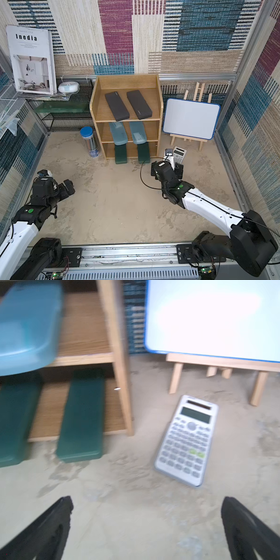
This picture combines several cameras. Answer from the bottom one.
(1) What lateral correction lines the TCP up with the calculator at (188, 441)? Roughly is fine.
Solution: 3 inches to the right.
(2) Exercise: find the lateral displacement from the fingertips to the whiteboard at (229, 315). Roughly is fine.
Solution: 6 inches to the right.
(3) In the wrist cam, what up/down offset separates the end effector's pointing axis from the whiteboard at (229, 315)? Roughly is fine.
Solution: 4 inches up.
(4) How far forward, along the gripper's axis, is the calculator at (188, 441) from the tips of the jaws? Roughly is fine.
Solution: Around 7 inches.
